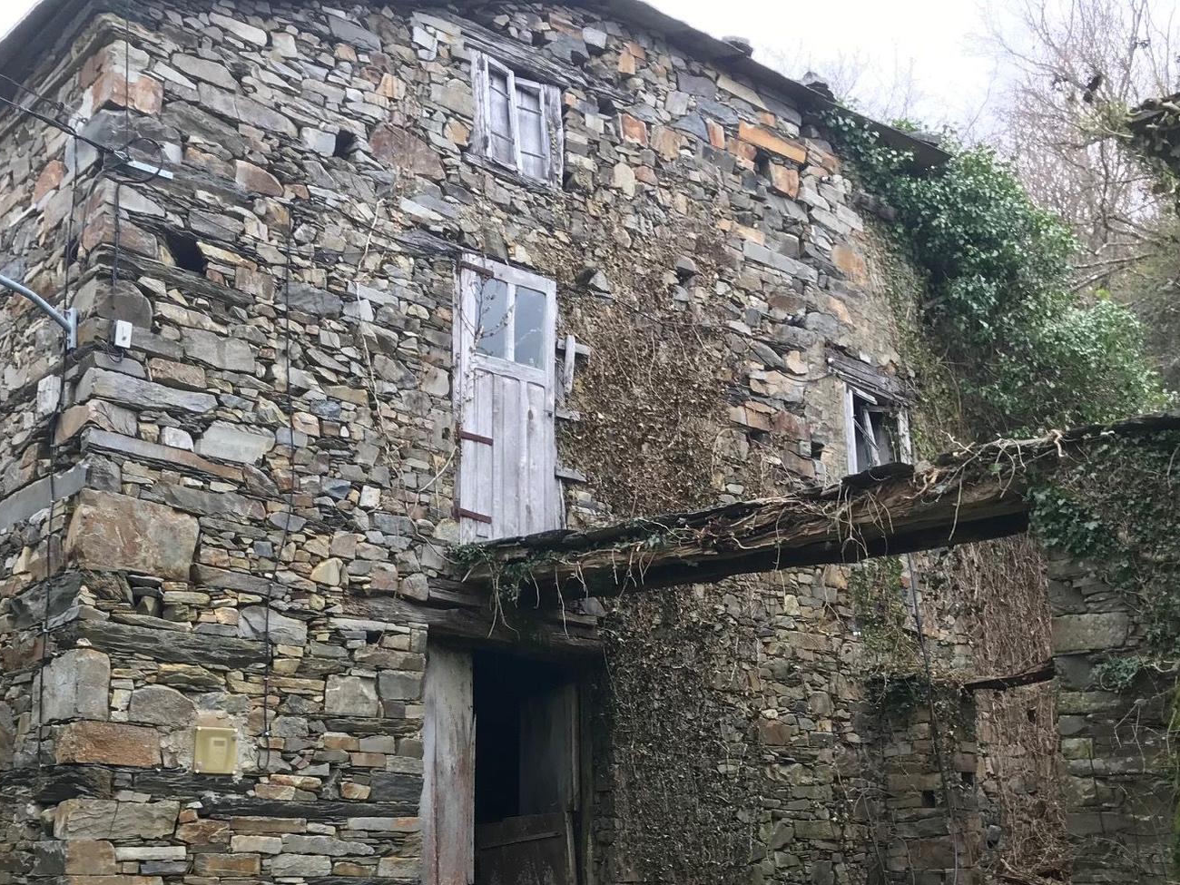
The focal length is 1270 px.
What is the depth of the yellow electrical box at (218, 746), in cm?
696.5
